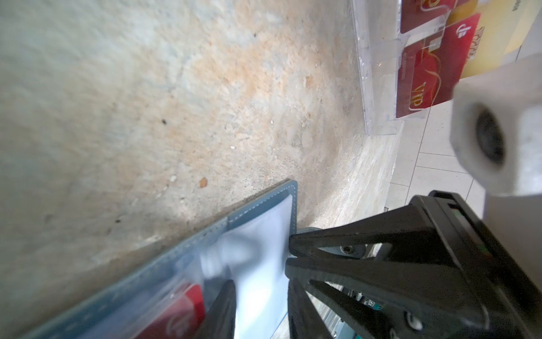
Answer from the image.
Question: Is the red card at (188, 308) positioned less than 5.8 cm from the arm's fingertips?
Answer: yes

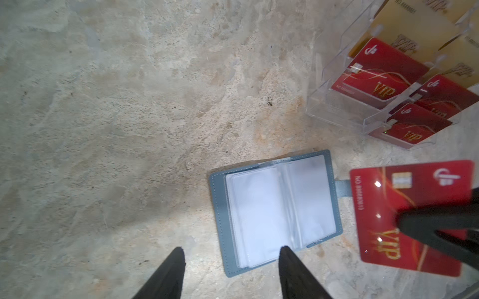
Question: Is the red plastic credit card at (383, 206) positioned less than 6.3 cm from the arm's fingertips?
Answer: no

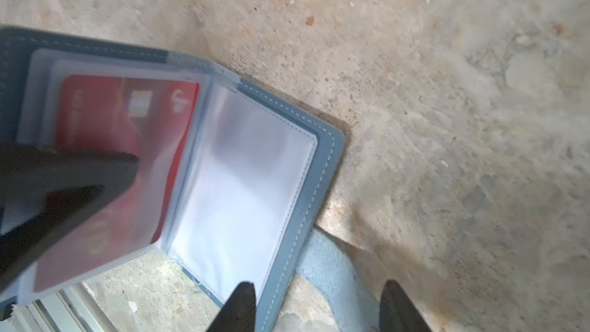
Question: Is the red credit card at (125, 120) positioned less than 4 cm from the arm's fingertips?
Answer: no

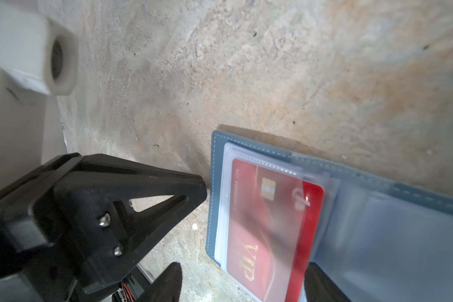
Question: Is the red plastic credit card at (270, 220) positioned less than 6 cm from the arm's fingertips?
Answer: yes

